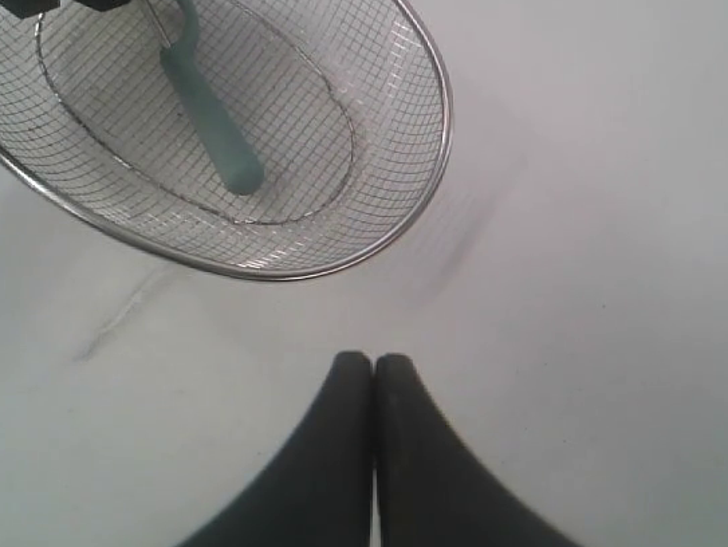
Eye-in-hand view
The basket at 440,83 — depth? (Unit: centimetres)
36.4 cm
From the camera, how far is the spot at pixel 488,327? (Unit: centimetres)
40.5 cm
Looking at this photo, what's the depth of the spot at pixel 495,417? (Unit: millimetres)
394 mm
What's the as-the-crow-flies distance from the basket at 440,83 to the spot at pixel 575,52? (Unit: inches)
5.7 in
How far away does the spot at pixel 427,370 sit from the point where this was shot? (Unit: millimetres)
395 mm
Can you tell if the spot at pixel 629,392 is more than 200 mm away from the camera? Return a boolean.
true
